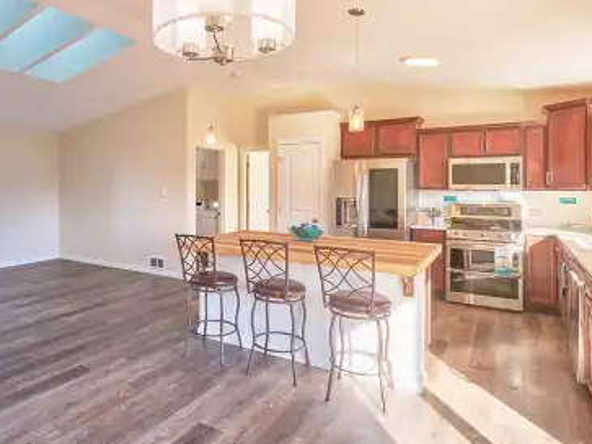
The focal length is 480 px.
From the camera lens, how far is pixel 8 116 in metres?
6.24

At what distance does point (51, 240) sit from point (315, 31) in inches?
238

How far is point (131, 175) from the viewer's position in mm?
7024

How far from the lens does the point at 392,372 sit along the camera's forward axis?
356cm

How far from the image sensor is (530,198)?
6.03 meters

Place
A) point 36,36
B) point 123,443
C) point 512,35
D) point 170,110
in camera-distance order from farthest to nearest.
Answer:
point 170,110 > point 36,36 > point 512,35 > point 123,443

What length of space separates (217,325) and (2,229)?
4786 mm

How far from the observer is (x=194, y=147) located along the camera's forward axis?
6.65m

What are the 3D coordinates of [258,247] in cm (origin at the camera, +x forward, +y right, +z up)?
(366, -30, -19)

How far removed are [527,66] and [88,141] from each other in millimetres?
6061

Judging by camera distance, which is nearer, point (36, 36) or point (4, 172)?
point (36, 36)

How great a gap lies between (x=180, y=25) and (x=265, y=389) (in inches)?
95.1

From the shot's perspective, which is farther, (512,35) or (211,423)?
(512,35)

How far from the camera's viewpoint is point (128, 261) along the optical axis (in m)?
7.15

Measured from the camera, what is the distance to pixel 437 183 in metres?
6.09

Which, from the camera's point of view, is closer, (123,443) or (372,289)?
(123,443)

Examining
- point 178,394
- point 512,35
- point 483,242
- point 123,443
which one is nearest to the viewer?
point 123,443

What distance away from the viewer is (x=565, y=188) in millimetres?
5532

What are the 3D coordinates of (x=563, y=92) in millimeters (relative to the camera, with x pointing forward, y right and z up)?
(5957, 2928, 1485)

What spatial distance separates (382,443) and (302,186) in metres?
4.24

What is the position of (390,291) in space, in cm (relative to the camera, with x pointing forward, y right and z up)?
(361, 63, -48)

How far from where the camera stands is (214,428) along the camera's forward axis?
9.01ft

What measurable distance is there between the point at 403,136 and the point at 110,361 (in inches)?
170
